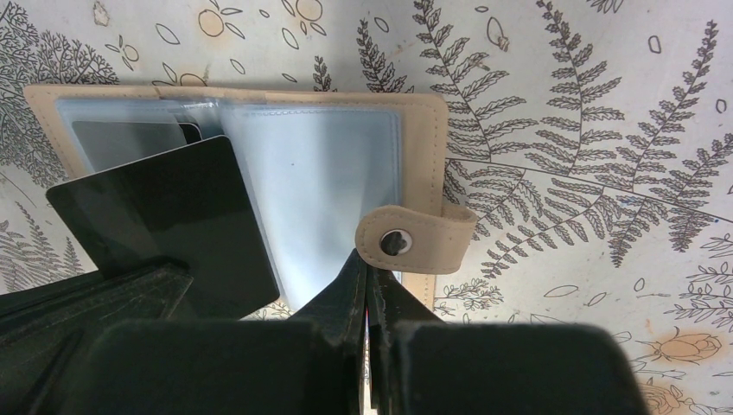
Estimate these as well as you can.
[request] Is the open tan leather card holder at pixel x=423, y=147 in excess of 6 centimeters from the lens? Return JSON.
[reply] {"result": true}
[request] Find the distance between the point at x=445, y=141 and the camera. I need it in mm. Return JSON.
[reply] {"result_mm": 119}
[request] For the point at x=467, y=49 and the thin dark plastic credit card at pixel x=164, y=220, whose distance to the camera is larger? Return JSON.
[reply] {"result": "thin dark plastic credit card at pixel x=164, y=220"}
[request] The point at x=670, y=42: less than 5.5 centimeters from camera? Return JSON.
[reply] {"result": false}
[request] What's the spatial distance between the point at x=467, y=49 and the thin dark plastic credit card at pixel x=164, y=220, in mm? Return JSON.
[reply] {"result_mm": 115}
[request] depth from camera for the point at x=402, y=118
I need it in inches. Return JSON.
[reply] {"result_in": 4.5}
